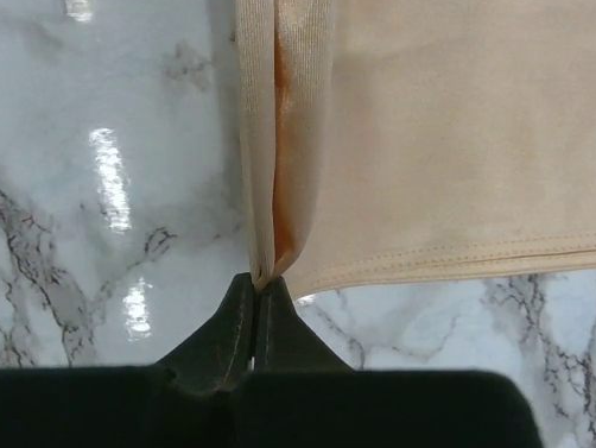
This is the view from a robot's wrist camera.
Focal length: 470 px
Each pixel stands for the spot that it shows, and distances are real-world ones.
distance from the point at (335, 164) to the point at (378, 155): 0.016 m
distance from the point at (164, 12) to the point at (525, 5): 0.116 m
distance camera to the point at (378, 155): 0.165 m
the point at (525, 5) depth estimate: 0.153 m
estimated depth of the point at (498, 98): 0.164 m
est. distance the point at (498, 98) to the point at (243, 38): 0.090 m
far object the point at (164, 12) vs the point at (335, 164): The point at (335, 164)
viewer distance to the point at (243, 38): 0.143 m
